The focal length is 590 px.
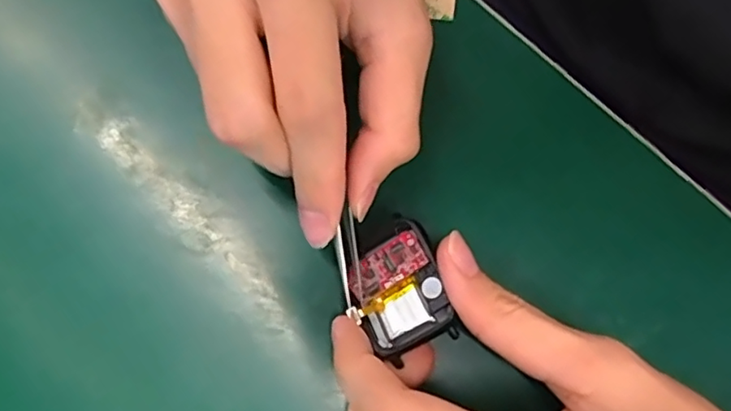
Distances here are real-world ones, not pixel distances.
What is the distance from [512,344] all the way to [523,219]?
0.063 meters

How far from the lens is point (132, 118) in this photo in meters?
0.235

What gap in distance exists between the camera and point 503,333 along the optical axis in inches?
7.33

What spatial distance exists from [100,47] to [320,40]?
0.404ft

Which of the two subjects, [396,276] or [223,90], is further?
[396,276]

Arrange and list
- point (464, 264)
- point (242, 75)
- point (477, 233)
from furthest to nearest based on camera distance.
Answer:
point (477, 233), point (464, 264), point (242, 75)

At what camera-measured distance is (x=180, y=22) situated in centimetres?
18.1

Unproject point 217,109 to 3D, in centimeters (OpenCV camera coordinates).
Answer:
(-4.4, -2.9, 17.4)

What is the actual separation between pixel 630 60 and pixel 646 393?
0.299m

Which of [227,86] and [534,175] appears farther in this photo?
[534,175]

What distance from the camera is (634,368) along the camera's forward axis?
6.86 inches

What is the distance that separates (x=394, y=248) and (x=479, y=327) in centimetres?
4.2

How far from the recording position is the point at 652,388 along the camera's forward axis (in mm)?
171

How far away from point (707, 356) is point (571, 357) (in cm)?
8.3

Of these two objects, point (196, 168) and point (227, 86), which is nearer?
point (227, 86)

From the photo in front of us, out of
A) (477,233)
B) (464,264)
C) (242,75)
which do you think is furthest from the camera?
(477,233)

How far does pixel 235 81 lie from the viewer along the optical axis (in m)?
0.169

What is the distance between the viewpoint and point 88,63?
0.241m

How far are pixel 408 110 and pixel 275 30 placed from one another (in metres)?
0.056

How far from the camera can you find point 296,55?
0.166 m

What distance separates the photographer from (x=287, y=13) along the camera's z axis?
0.161 m

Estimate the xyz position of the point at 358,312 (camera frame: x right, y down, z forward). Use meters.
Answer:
(-0.002, 0.038, 0.207)

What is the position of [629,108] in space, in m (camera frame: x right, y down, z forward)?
(0.183, -0.067, 0.407)
